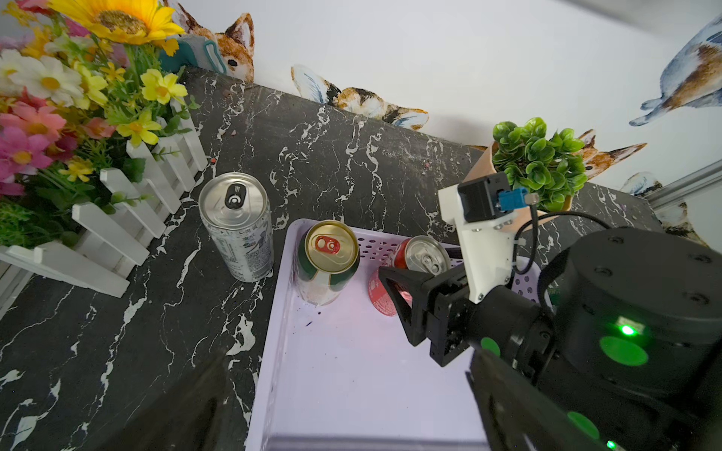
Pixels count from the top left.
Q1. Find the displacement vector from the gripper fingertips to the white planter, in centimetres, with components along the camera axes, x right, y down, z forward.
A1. (-24.6, -1.0, 14.6)

